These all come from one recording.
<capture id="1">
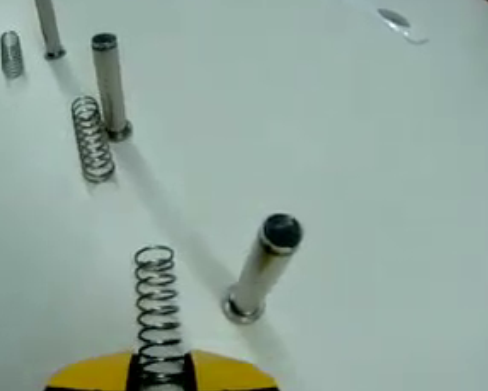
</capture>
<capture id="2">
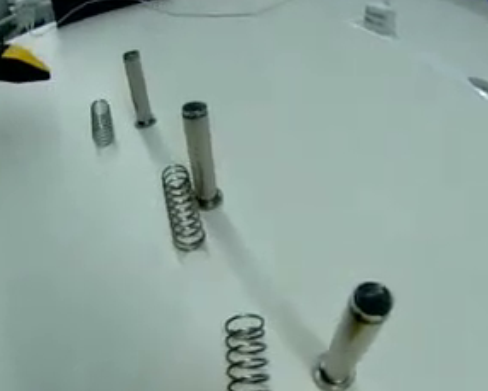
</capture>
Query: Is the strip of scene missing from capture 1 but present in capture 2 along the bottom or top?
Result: top
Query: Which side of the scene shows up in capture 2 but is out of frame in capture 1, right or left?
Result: left
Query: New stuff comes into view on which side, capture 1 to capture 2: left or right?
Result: left
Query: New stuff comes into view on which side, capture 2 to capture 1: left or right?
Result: right
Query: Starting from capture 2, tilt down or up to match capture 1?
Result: down
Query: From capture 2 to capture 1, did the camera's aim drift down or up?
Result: down
